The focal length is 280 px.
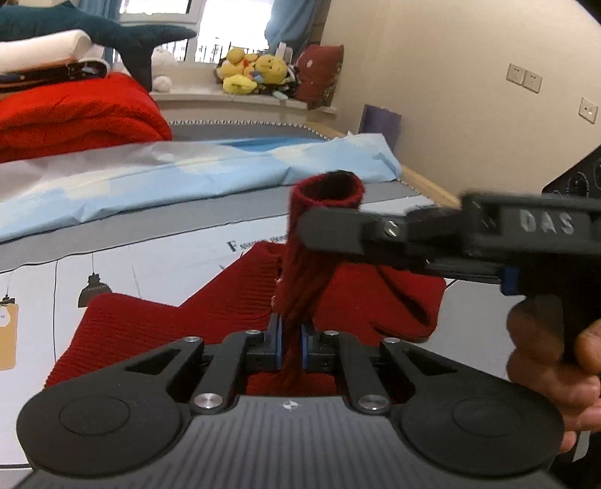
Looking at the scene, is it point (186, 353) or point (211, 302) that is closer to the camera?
point (186, 353)

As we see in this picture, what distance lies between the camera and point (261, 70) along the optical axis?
3.954 ft

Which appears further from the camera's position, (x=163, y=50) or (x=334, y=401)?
(x=163, y=50)

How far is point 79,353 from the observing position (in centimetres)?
21.4

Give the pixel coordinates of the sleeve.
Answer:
[304, 271]

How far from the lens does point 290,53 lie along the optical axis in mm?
1522

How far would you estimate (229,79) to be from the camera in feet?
3.679

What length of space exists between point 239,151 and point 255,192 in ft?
0.710

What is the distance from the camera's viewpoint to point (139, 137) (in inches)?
22.72

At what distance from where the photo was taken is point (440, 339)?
1.280ft

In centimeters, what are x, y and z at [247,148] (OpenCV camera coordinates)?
(-15.5, -35.6, 90.5)

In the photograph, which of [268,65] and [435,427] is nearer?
[435,427]

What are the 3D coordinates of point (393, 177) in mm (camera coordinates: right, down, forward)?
(373, -280, 975)

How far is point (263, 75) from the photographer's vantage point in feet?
4.007

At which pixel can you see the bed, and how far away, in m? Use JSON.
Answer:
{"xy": [150, 260], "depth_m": 0.407}

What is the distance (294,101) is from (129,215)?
3.769ft

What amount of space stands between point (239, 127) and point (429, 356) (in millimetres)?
1242

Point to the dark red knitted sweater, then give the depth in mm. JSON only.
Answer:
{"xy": [150, 320], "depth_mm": 276}

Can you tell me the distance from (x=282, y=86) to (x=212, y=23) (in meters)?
0.956

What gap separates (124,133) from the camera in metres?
0.542
